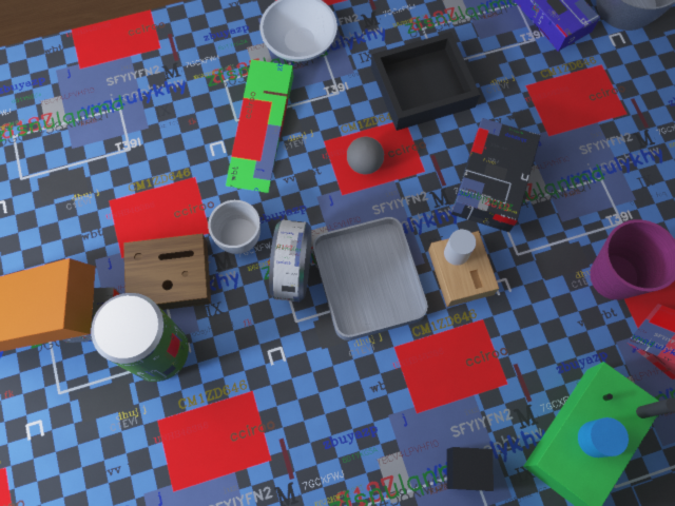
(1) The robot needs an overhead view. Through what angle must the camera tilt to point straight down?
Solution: 19°
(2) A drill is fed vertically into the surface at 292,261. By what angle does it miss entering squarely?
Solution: 19°
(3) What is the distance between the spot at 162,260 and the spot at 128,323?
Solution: 5 inches
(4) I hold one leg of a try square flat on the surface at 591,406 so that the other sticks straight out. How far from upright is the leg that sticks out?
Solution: 0°
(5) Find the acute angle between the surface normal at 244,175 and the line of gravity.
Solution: 8°
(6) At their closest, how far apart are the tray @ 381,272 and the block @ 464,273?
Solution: 1 inch
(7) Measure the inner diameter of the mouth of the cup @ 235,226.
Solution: 2 inches
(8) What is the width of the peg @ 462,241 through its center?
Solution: 1 inch
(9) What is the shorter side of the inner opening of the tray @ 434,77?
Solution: 3 inches
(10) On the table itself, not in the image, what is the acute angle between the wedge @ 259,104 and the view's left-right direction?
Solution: 80°
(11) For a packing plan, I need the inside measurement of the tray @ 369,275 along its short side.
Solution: 4 inches
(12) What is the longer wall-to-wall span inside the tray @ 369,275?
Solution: 5 inches
